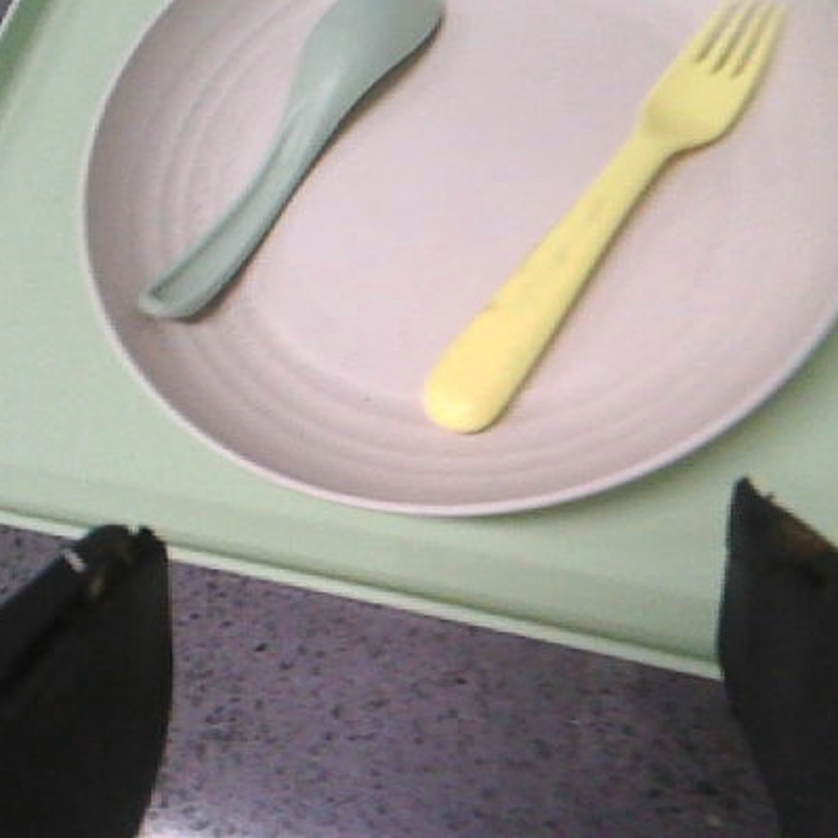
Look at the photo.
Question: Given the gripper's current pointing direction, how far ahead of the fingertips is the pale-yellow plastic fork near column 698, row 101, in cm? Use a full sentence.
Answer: Along the tool axis, the pale-yellow plastic fork sits beyond the tool tip by 21.0 cm.

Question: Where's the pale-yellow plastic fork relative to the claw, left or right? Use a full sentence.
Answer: Relative to the end effector, the pale-yellow plastic fork falls on the right.

